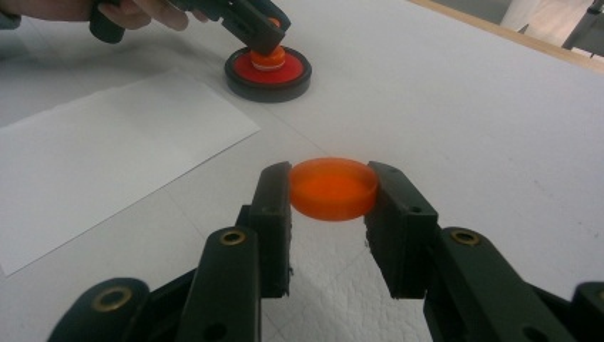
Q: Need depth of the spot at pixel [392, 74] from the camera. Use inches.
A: The depth is 10.8 inches.
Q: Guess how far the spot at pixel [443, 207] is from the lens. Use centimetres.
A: Looks like 17.8 centimetres.
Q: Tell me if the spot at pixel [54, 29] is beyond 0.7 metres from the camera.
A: No.
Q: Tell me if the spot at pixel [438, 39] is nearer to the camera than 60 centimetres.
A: Yes.
